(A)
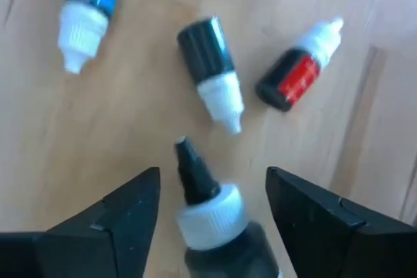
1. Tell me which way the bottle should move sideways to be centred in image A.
Left
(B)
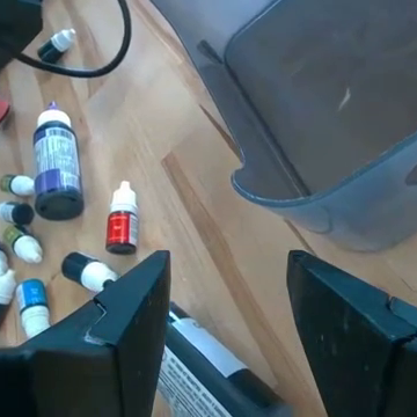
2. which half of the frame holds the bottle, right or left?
Left
